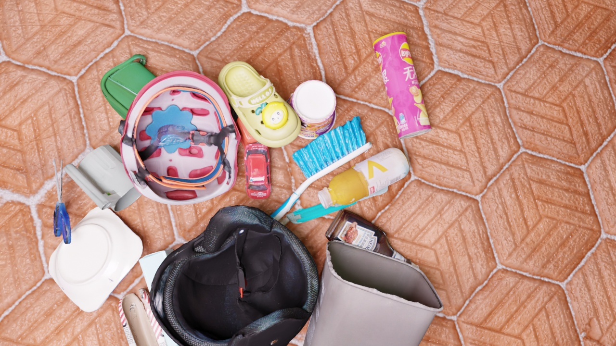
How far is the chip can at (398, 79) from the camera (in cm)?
91.5
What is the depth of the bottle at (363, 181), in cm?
88.0
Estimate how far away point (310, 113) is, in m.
0.831
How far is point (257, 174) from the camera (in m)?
0.834
